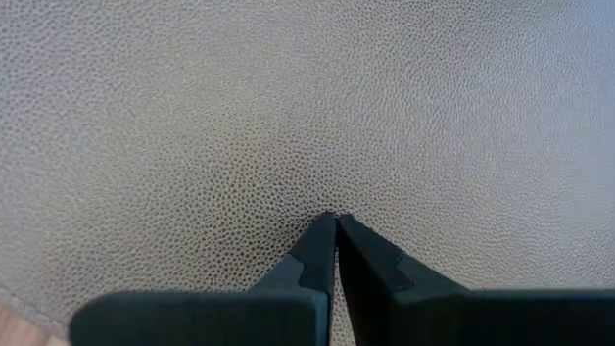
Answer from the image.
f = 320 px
So how far away from us is the surface at <511, 215> in this picture? [millimeters]
119
how far away is the surface at <179, 25> from the camera in this shot
[millimeters]
98
which is nearer, the surface at <164, 88> or the surface at <544, 152>
surface at <164, 88>
